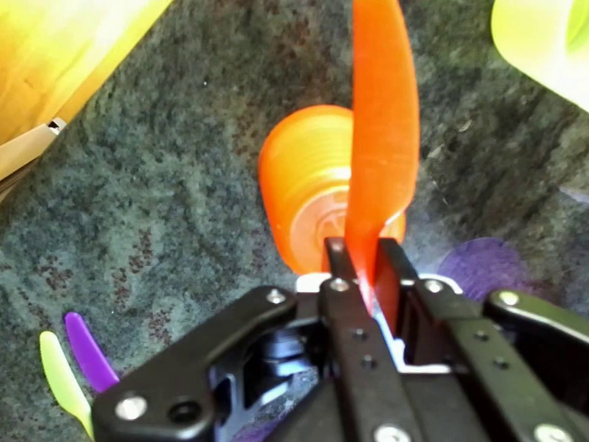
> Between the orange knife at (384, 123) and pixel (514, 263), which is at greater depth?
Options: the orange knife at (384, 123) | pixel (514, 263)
pixel (514, 263)
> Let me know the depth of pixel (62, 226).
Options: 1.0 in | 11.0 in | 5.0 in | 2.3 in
11.0 in
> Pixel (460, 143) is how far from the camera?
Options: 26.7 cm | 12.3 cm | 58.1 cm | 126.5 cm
26.7 cm
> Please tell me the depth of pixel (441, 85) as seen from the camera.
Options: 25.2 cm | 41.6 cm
25.2 cm
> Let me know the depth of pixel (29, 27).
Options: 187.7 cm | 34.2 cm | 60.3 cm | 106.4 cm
106.4 cm
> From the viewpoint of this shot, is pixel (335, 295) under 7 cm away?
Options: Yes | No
No
